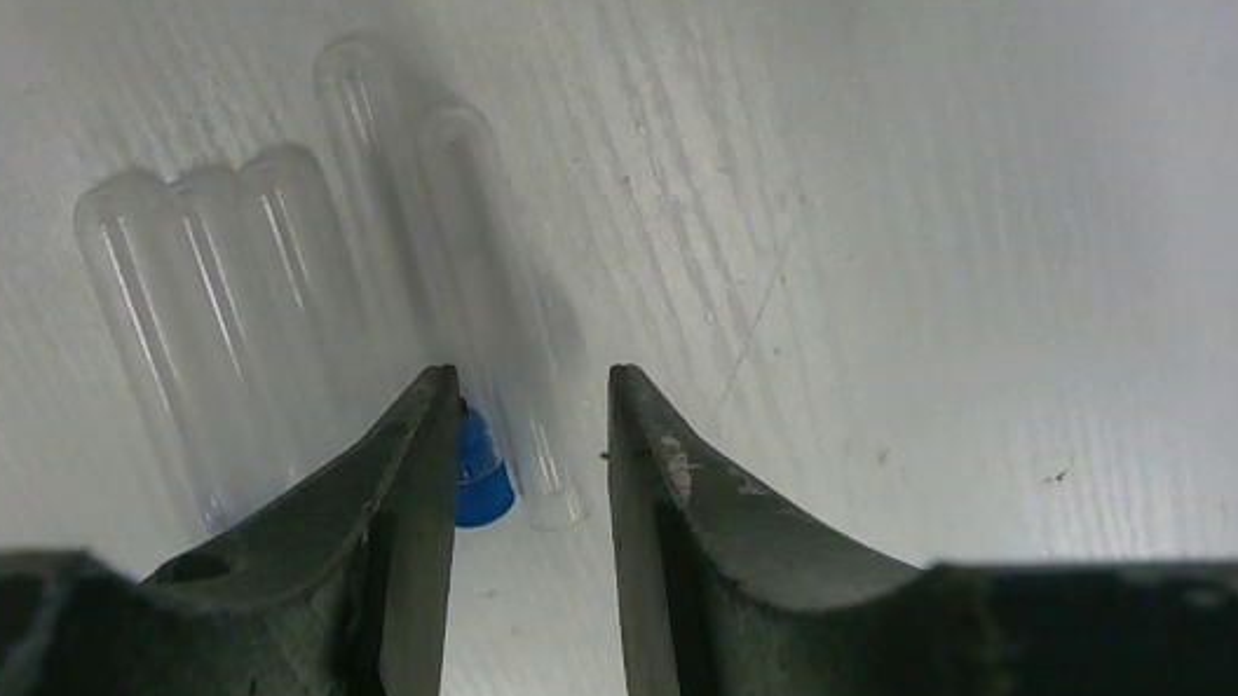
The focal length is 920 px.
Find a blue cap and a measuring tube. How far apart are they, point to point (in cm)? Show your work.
Blue cap: pixel (486, 493), depth ≈ 16.8 cm
Measuring tube: pixel (495, 317), depth ≈ 16.2 cm
Difference in the image plane ≈ 3.3 cm
Depth difference = 16.8 - 16.2 = 0.6 cm
Straight-line distance = √(difference in the image plane² + depth difference²) = √(3.3² + 0.6²) = 3.4 cm
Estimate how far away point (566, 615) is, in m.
0.179
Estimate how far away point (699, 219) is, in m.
0.162
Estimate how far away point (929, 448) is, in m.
0.181
